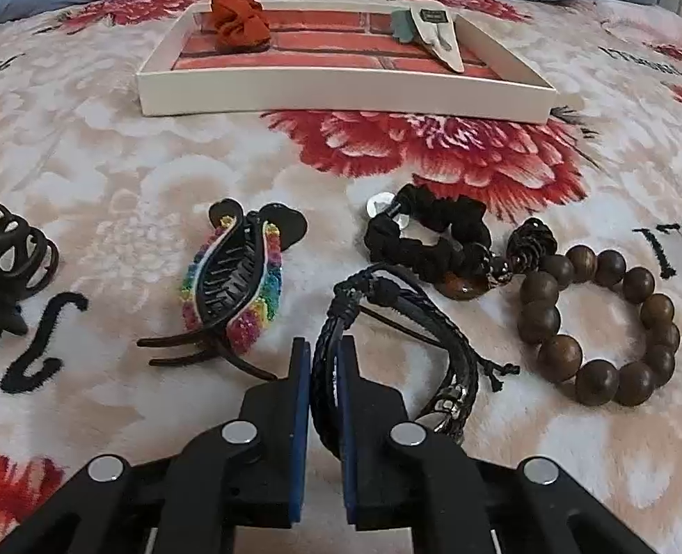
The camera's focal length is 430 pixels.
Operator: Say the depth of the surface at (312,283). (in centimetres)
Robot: 19.1 cm
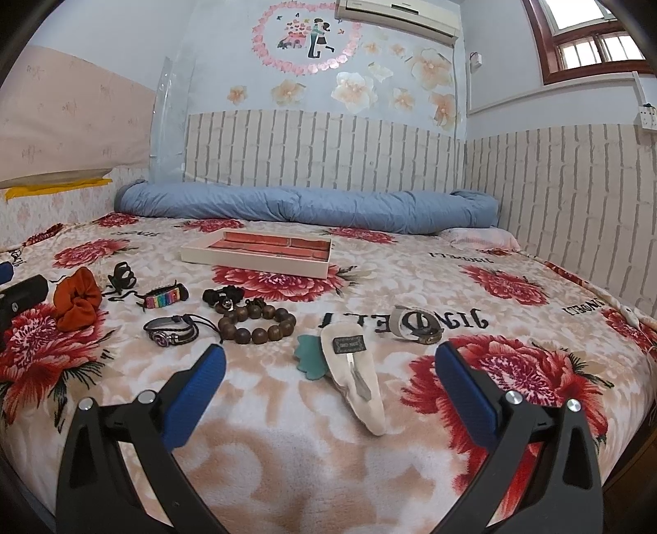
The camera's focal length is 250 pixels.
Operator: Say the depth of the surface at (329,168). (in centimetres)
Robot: 143.1 cm
